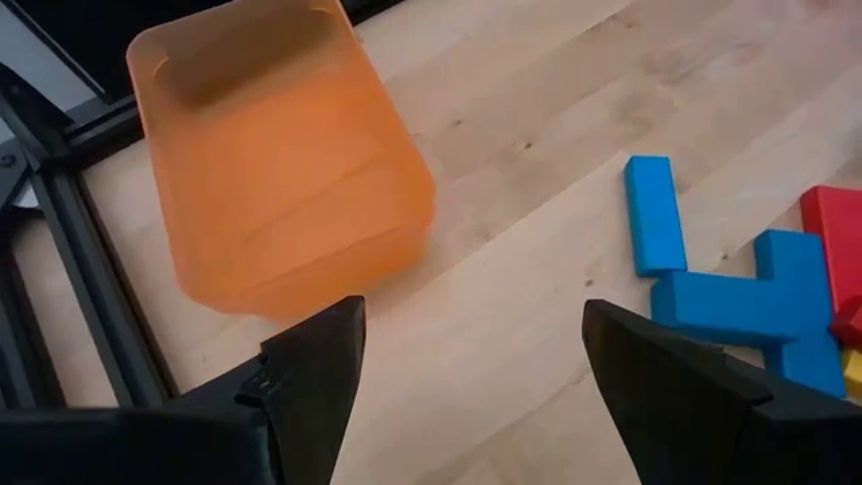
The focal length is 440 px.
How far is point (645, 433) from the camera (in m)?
0.081
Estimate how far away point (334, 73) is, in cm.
31.9
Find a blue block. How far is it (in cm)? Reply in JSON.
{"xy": [651, 193], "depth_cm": 26.5}
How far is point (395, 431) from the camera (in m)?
0.231
